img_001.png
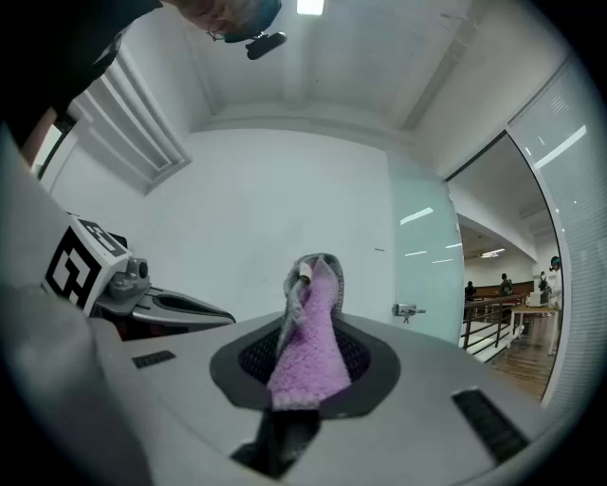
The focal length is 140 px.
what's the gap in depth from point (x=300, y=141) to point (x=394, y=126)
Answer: It's 0.36 metres farther away.
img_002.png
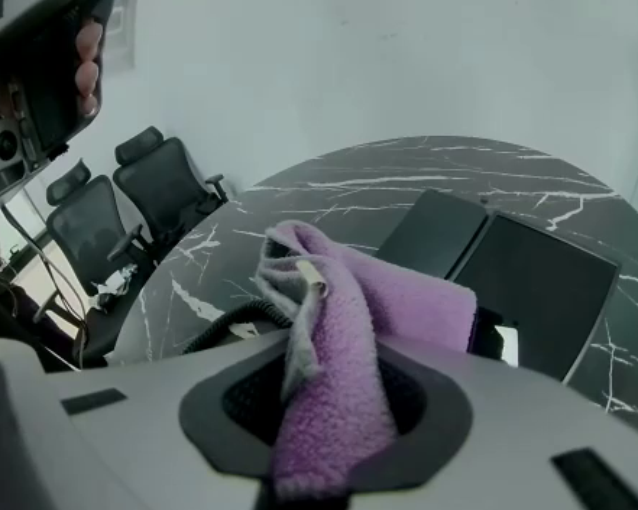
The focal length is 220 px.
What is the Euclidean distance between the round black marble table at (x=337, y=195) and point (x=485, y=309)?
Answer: I'd say 0.32 metres.
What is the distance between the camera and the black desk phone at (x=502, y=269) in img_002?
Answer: About 0.09 metres.
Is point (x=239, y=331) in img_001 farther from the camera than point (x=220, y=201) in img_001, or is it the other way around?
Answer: Point (x=220, y=201) in img_001 is further.
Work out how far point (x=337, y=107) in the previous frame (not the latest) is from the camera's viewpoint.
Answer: Somewhere near 1.56 metres.
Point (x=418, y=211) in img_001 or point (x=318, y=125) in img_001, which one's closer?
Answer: Looks like point (x=418, y=211) in img_001.
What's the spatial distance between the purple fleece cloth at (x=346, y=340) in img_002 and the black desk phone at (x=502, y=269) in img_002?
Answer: approx 0.08 metres
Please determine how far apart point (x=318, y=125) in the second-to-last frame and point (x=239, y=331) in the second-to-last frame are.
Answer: About 1.97 metres.
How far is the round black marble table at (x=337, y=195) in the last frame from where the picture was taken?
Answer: That's 0.37 metres.
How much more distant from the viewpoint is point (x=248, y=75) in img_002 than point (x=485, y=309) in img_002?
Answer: 0.64 metres farther.
